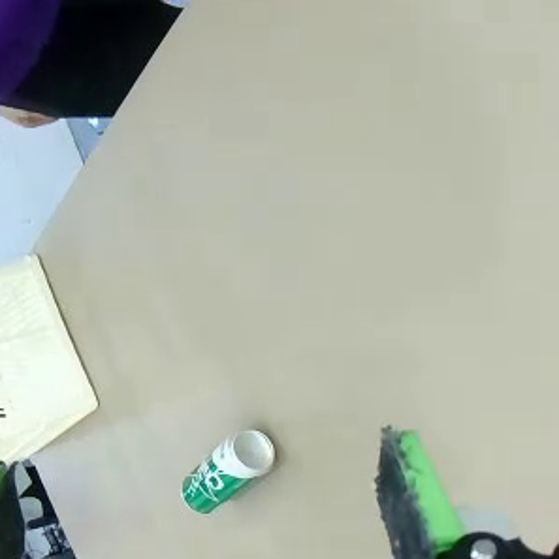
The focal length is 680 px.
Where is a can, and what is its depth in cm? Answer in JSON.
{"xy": [243, 456], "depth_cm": 66.9}
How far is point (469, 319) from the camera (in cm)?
46.1
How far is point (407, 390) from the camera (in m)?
0.520
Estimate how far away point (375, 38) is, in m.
0.469
